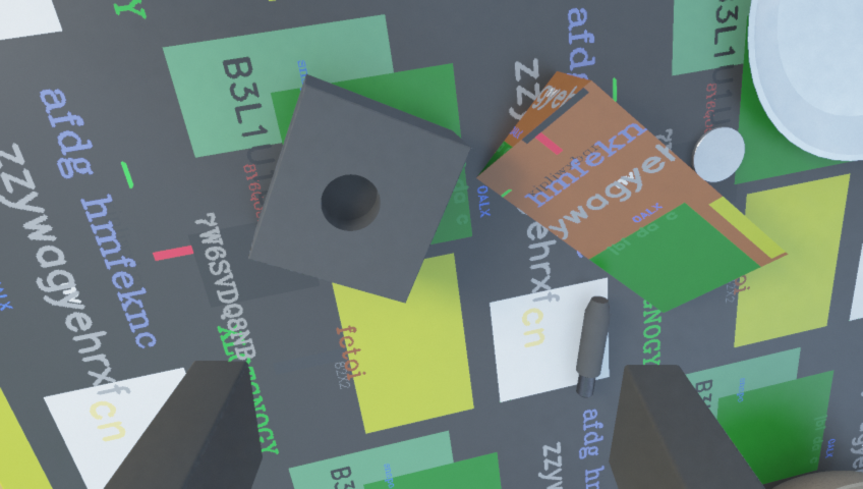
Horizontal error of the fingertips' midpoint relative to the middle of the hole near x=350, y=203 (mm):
8
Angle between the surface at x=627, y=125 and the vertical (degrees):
59
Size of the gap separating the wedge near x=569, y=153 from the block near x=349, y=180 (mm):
18
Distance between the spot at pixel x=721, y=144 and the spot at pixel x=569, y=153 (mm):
82
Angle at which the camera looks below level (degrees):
66
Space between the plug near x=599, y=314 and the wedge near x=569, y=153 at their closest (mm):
11
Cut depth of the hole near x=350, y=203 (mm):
13
